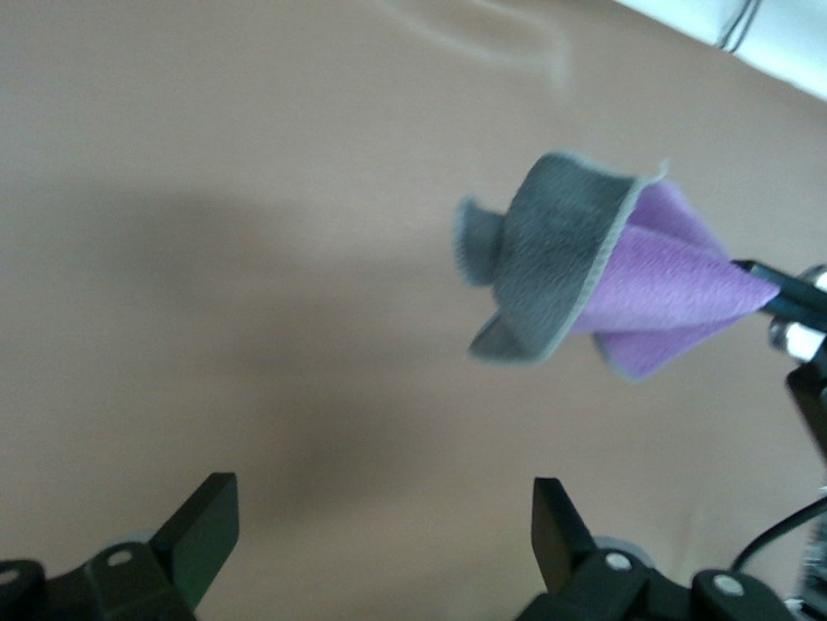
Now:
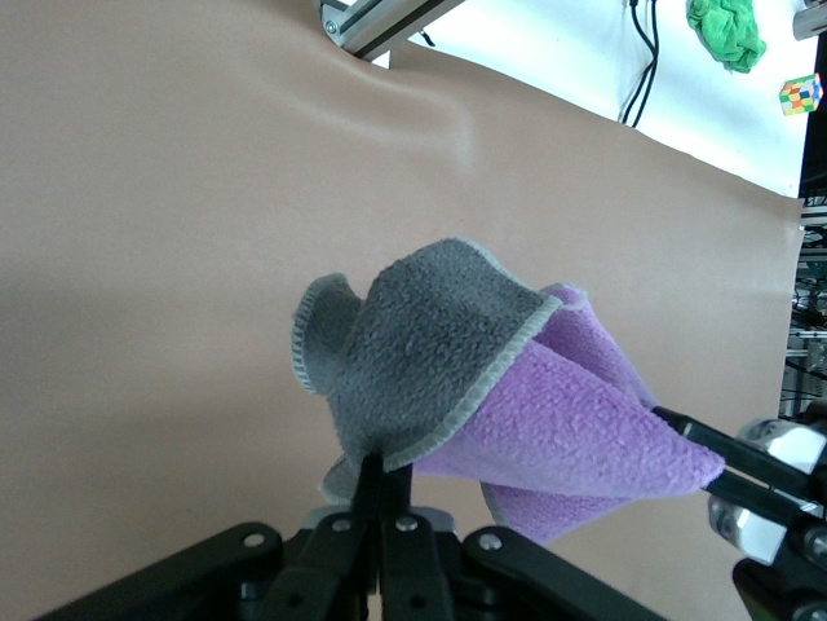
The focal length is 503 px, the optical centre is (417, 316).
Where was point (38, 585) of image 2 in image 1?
[201, 425]
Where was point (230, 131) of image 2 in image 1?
[355, 48]
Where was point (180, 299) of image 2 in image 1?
[309, 200]
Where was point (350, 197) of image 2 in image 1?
[454, 114]
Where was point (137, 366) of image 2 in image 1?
[274, 256]
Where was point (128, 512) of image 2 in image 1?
[265, 378]
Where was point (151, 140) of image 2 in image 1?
[290, 55]
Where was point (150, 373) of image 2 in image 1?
[284, 262]
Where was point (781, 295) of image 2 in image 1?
out of view
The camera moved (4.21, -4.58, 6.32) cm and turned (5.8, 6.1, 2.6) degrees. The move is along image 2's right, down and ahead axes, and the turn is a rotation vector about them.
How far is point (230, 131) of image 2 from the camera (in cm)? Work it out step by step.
Same point in image 1: (355, 48)
Lens distortion: small
With the camera's turn undone = (355, 48) rotated by (-5.8, -6.1, -2.6) degrees = (293, 110)
Disparity in x = 293 − 230 = 63 px
Pixels from centre = 293 − 417 = -124 px
Depth = (focal length × move right − pixels from centre × move ahead) ÷ disparity = (503 × 4.21 − (-124) × 6.32) ÷ 63 = (2117.63 − (-783.68)) ÷ 63 = 2901.31 ÷ 63 = 46.1 cm
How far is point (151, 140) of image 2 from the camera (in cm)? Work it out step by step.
Same point in image 1: (290, 55)
Lens distortion: small
With the camera's turn undone = (290, 55) rotated by (-5.8, -6.1, -2.6) degrees = (228, 116)
Disparity in x = 228 − 151 = 77 px
Pixels from centre = 228 − 417 = -189 px
Depth = (focal length × move right − pixels from centre × move ahead) ÷ disparity = (503 × 4.21 − (-189) × 6.32) ÷ 77 = (2117.63 − (-1194.48)) ÷ 77 = 3312.11 ÷ 77 = 43.0 cm
